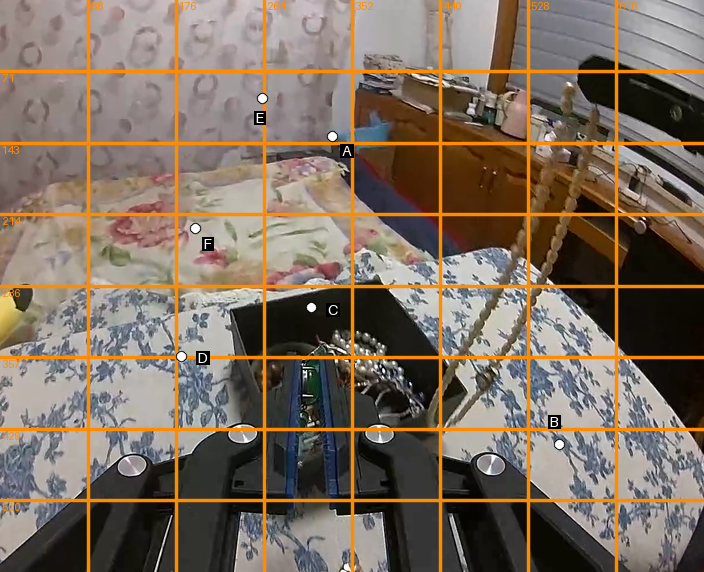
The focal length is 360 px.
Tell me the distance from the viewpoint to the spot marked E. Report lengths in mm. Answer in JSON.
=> {"estimate_mm": 1818}
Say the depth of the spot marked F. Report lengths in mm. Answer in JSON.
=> {"estimate_mm": 952}
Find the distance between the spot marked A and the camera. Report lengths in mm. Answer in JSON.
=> {"estimate_mm": 2065}
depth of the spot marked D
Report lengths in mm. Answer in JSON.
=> {"estimate_mm": 277}
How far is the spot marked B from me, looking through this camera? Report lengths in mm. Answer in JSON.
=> {"estimate_mm": 258}
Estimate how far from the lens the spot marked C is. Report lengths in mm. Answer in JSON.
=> {"estimate_mm": 286}
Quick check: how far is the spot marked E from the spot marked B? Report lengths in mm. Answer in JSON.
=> {"estimate_mm": 2099}
